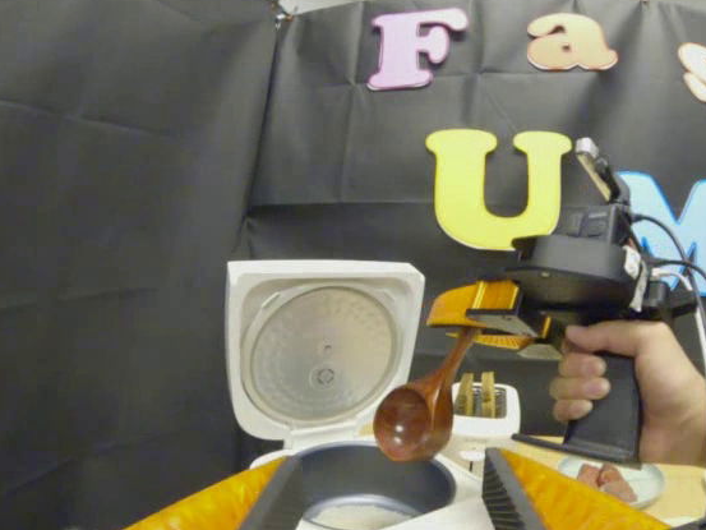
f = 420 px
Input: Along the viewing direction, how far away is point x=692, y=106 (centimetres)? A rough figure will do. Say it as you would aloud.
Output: seventy centimetres
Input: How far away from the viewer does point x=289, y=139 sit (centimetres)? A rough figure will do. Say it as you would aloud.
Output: one hundred fifteen centimetres
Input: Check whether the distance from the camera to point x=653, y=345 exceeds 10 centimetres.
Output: yes
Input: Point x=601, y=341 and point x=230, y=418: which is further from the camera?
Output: point x=230, y=418
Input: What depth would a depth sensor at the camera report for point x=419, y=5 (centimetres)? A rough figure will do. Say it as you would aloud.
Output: one hundred five centimetres
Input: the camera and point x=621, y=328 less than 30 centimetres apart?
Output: yes
